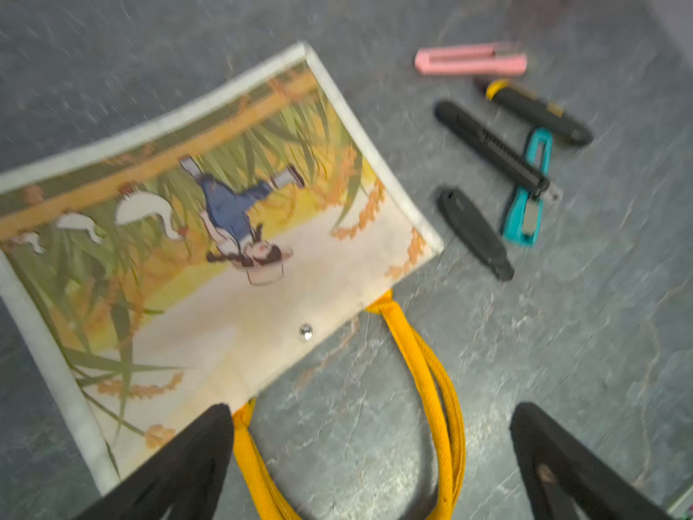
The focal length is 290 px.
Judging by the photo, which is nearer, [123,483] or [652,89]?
[123,483]

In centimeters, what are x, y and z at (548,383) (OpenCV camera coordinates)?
(19.6, 11.2, 27.2)

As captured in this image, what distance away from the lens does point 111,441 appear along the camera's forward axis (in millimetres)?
239

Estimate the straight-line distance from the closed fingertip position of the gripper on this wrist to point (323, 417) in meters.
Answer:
0.177

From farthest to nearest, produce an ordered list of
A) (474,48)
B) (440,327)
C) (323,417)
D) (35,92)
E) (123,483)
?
(474,48)
(35,92)
(440,327)
(323,417)
(123,483)

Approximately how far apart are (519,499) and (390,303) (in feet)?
0.645

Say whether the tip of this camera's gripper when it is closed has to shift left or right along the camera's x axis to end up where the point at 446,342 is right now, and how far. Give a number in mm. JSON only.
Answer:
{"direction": "right", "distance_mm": 89}

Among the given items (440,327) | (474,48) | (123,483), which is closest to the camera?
(123,483)

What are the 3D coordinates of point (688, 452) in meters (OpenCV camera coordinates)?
(0.336, 0.177, 0.266)

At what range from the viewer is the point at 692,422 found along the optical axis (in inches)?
10.72

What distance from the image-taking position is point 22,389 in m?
0.243

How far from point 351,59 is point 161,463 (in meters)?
0.375

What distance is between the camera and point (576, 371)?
10.87 inches

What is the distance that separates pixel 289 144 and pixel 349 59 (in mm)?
128

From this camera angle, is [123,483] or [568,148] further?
[568,148]

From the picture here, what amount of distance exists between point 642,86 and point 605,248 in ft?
0.794

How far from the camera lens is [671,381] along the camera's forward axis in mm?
280

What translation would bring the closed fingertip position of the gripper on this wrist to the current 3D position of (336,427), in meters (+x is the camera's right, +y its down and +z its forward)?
(-0.014, 0.084, 0.156)

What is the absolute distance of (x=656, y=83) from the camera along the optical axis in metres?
0.369

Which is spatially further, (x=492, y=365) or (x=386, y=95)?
(x=386, y=95)

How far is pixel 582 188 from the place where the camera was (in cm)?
32.4

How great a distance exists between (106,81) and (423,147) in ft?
1.087

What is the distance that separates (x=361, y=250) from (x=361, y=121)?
0.139 m

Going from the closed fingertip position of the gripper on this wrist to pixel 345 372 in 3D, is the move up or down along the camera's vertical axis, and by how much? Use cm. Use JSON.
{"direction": "down", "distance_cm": 4.4}

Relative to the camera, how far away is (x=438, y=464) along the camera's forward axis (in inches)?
9.24

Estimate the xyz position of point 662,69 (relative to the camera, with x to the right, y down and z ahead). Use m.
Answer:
(0.443, -0.251, 0.377)

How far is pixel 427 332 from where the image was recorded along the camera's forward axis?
0.275 metres
